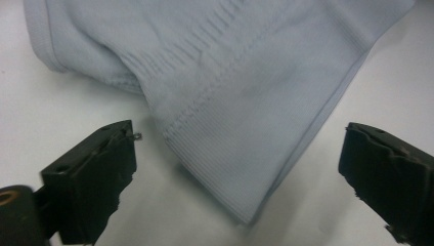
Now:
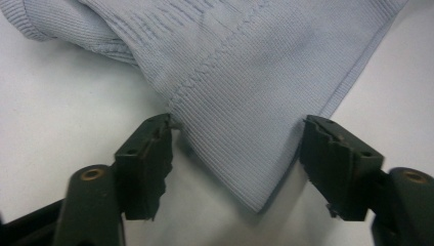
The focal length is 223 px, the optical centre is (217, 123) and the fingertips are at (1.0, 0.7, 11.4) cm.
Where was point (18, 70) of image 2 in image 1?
[40, 95]
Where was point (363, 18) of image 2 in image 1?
[340, 54]
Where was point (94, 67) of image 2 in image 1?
[105, 95]
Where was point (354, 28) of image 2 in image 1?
[332, 62]
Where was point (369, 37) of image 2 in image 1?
[346, 69]
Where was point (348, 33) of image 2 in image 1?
[327, 66]
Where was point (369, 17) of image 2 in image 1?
[345, 53]
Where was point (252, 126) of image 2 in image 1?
[242, 148]
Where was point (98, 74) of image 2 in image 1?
[108, 101]
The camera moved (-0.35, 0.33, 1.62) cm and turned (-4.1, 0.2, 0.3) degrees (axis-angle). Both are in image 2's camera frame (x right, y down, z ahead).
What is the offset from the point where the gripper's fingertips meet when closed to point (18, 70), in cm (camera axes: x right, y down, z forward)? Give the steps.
In image 1: (40, 95)
Lens distortion: small
Without the rotation = (40, 95) rotated by (4.1, -0.2, -0.3) degrees = (36, 79)
Shift in x = 36 − 18 = 18 px
Pixels from centre = 36 − 217 = -181 px
Depth = (focal length × move right − pixels from centre × move ahead) ÷ shift = (223 × (-0.35) − (-181) × 1.62) ÷ 18 = (-78.05 − (-293.22)) ÷ 18 = 215.17 ÷ 18 = 12.0 cm
Right of the camera = (x − centre x) × depth ÷ focal length = (18 − 217) × 12.0 ÷ 223 = -10.7 cm
Down from the camera = (y − centre y) × depth ÷ focal length = (70 − 123) × 12.0 ÷ 223 = -2.9 cm
From the fingertips = (right, down, depth) − fingertips = (-10.7, -2.9, 12.0) − (1.0, 0.7, 11.4) = (-11.7, -3.6, 0.6) cm
Between the fingers? no
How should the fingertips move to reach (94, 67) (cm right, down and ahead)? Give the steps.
In image 1: (105, 95)
Lens distortion: small, but there's too little parallax to triangulate reliably
Depth by eye ≈ 12.3 cm
Right of the camera = (x − centre x) × depth ÷ focal length = (94 − 217) × 12.3 ÷ 223 = -6.8 cm
Down from the camera = (y − centre y) × depth ÷ focal length = (67 − 123) × 12.3 ÷ 223 = -3.1 cm
From the fingertips = (right, down, depth) − fingertips = (-6.8, -3.1, 12.3) − (1.0, 0.7, 11.4) = (-7.8, -3.8, 0.9) cm
Between the fingers? no
